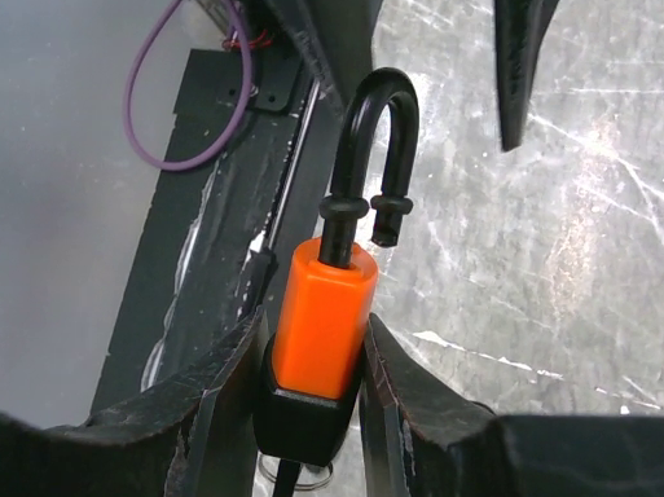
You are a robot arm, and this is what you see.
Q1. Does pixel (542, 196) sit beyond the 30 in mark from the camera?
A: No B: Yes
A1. A

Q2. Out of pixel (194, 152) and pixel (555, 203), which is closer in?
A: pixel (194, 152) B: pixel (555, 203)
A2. B

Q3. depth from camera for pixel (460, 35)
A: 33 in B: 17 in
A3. B

